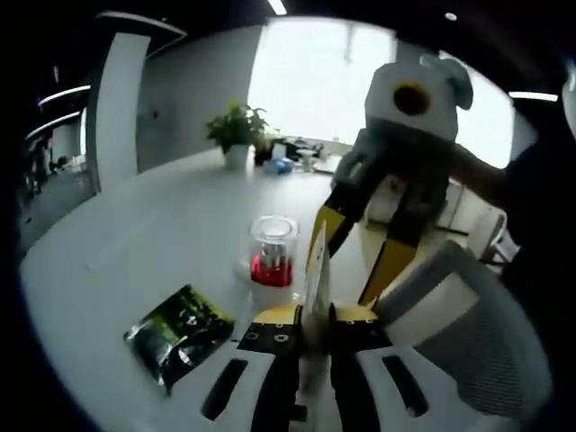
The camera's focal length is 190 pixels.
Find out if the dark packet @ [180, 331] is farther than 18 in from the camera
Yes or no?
no

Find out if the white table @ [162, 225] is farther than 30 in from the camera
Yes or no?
no

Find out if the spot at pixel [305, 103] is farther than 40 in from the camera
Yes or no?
yes

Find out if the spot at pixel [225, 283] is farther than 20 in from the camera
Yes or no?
no

